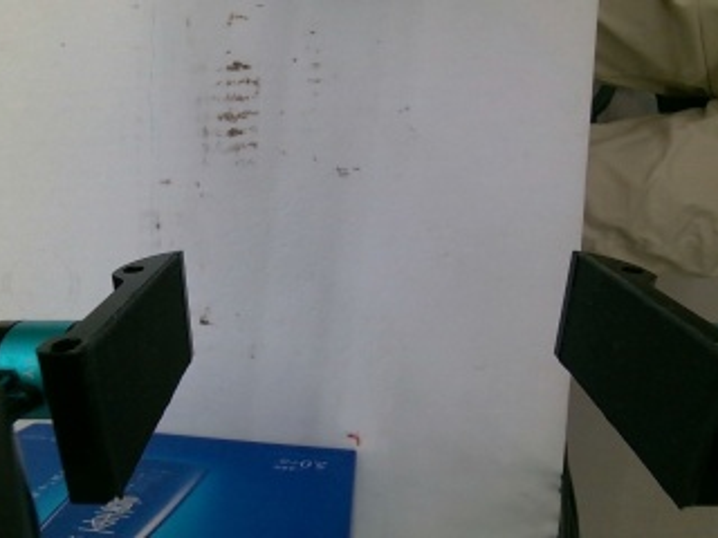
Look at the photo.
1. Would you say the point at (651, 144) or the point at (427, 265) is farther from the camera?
The point at (651, 144)
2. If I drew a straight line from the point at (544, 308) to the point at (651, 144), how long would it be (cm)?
About 23.9 centimetres
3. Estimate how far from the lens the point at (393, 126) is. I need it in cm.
About 33.3 centimetres
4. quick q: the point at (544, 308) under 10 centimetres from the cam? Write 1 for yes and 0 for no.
0
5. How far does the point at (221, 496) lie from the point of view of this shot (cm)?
About 28.1 centimetres
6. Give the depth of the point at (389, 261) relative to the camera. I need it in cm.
About 33.9 centimetres
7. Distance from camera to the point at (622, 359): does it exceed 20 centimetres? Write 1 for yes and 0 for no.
0
